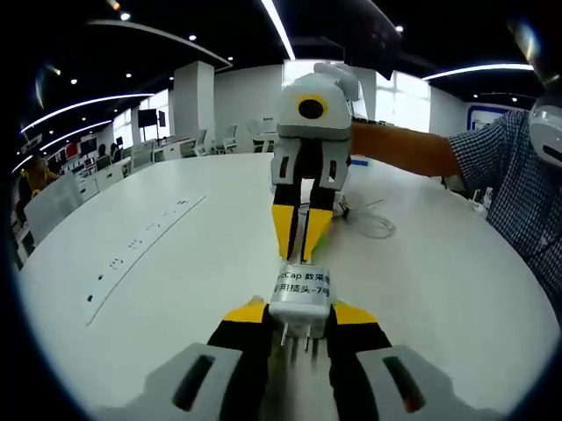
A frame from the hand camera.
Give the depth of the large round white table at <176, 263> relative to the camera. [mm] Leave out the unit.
173
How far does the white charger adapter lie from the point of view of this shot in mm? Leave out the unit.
100
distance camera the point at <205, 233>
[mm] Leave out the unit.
225
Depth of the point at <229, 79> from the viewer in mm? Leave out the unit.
3773
